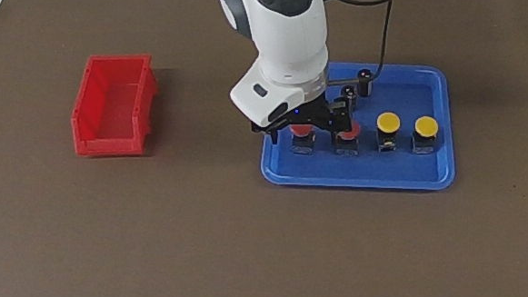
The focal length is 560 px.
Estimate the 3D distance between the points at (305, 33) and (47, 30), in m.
0.78
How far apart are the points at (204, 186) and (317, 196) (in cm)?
19.5
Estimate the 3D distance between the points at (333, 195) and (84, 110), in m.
0.46
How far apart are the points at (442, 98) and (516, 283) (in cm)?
35.5
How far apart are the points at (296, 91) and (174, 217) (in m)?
0.37
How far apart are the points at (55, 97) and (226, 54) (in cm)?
32.9
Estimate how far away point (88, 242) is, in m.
0.90
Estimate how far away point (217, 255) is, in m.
0.89
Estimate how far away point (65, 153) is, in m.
0.99
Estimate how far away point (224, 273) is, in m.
0.87
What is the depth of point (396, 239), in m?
0.91
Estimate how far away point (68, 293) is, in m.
0.85
